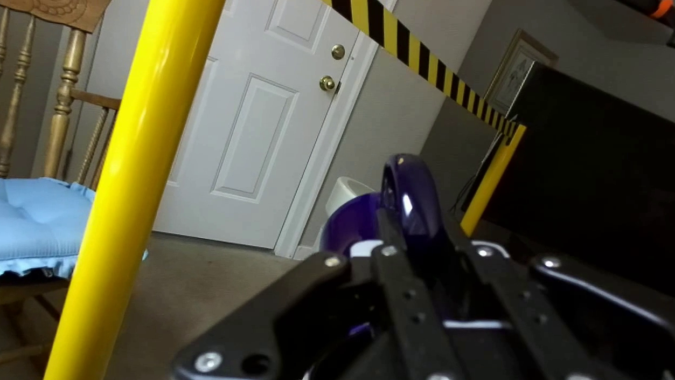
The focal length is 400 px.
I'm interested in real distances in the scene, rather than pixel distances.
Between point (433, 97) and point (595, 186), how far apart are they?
0.93m

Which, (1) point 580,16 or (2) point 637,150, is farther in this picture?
(1) point 580,16

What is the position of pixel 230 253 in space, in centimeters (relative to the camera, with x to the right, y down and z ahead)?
(-51.3, 30.2, 189.6)

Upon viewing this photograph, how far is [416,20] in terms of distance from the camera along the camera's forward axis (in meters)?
1.92

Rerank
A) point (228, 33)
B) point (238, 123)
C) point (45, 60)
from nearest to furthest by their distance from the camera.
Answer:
point (45, 60) → point (228, 33) → point (238, 123)

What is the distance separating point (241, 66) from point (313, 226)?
0.87 m

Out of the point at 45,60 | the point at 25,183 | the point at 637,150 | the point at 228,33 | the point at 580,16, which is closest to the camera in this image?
the point at 25,183

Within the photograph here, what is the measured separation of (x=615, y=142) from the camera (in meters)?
1.93

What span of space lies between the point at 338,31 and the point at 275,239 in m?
1.05

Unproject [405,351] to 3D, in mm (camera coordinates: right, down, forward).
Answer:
(13, 31, 76)

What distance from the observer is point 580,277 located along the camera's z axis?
0.11 metres

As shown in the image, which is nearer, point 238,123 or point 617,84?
point 238,123

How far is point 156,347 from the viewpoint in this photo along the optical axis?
1164 millimetres

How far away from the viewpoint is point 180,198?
5.785ft

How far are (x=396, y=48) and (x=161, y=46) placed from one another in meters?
0.38

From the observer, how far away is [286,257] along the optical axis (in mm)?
2073

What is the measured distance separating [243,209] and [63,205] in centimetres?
111.6

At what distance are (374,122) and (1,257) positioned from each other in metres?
1.65

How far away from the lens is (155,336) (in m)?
1.20

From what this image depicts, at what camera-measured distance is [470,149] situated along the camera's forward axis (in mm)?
2539

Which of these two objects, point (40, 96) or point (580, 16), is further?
point (580, 16)

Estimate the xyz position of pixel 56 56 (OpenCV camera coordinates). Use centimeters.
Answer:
(-95.1, -45.1, 135.1)

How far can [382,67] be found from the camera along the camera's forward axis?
1927mm
